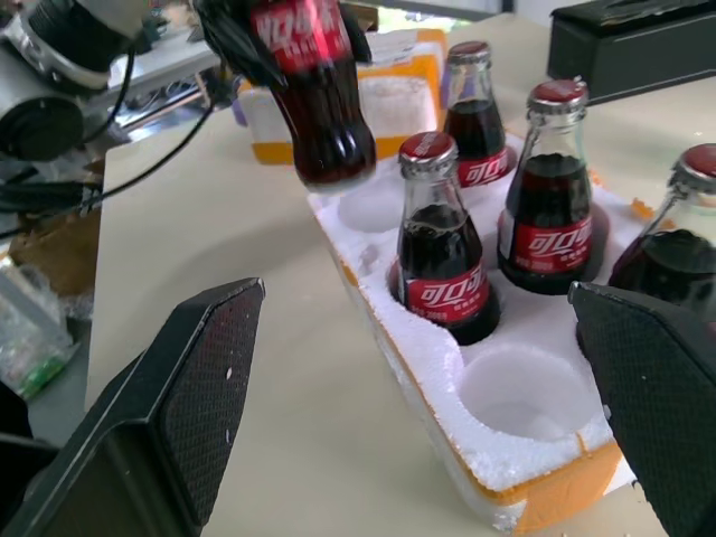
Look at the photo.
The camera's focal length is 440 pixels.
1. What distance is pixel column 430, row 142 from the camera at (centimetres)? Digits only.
20.7
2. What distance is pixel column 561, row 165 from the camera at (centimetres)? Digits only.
23.0
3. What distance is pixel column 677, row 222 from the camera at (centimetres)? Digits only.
17.7
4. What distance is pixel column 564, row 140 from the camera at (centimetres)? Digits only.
22.1
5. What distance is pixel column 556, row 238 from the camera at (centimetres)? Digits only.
24.9
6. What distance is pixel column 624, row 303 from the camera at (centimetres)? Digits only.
8.1
